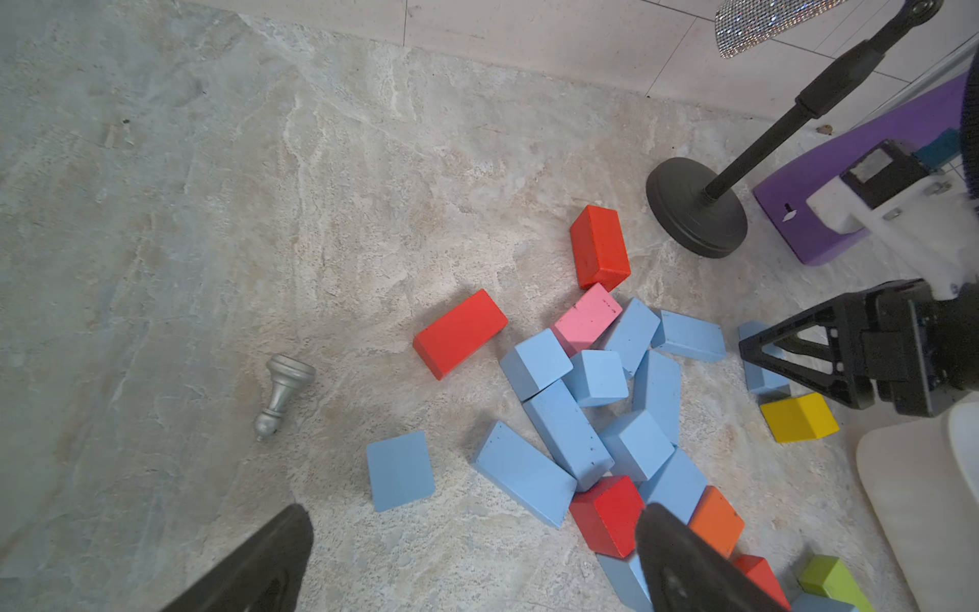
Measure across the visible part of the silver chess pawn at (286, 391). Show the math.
Real size ≈ 3.5 cm
Edge pixels: (279, 426), (293, 358)
Size in pixels = sqrt((293 - 279)^2 + (426 - 358)^2) = 69 px
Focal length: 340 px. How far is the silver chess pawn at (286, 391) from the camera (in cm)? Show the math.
Depth = focal length * real size / size in pixels = 340 * 3.5 / 69 = 17.2 cm
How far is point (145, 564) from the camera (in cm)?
14.7
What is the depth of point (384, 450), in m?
0.16
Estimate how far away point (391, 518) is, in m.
0.18
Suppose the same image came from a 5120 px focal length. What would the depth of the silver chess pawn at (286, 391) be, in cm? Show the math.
Depth = focal length * real size / size in pixels = 5120 * 3.5 / 69 = 259.7 cm
